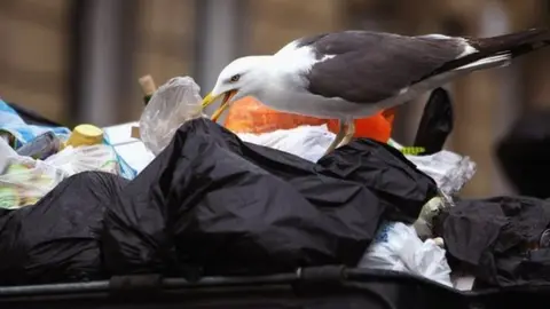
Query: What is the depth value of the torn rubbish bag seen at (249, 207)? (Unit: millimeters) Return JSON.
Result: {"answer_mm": 1851}
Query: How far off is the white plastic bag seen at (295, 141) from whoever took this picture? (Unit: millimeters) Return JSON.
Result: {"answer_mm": 2258}
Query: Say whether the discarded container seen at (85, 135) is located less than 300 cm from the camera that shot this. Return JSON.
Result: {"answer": true}
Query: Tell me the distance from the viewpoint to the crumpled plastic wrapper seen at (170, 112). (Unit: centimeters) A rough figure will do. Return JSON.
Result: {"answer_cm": 223}
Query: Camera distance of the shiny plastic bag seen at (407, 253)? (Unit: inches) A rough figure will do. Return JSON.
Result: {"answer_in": 76}
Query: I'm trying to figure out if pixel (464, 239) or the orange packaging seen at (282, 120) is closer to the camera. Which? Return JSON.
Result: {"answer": "pixel (464, 239)"}
